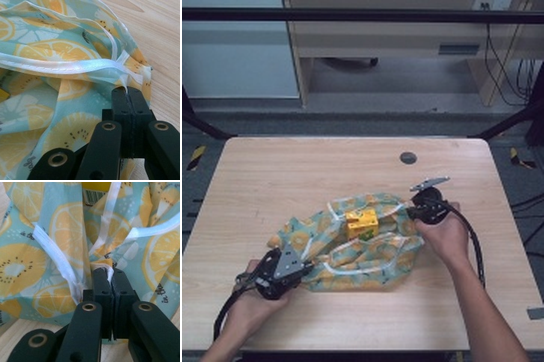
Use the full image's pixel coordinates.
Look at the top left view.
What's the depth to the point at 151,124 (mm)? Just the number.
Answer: 70
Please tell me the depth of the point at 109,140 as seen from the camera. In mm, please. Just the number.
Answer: 62
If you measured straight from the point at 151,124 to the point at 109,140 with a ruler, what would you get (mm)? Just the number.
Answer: 22
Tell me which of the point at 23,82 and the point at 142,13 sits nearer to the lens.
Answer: point at 23,82
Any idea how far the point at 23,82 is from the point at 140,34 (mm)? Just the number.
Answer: 119
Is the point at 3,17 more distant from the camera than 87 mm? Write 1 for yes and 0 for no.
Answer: 1
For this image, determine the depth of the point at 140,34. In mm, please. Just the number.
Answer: 161
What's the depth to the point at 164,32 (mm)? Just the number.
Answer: 158
